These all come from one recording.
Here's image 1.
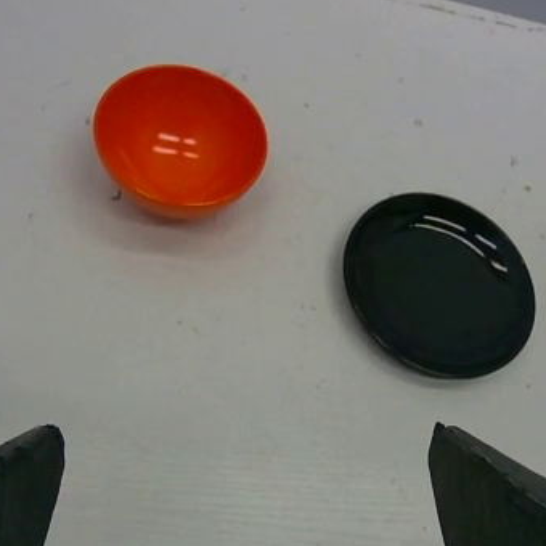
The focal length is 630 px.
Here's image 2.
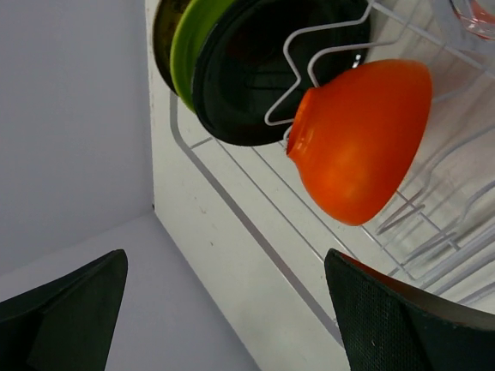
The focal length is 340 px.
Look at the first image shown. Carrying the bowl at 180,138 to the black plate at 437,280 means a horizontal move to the right in the frame.
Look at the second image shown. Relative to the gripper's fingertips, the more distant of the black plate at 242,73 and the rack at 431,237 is the rack.
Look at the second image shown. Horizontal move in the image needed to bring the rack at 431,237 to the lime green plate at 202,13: left.
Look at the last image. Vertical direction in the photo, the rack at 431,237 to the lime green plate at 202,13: up.
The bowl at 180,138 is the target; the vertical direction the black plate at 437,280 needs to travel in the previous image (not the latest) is up.
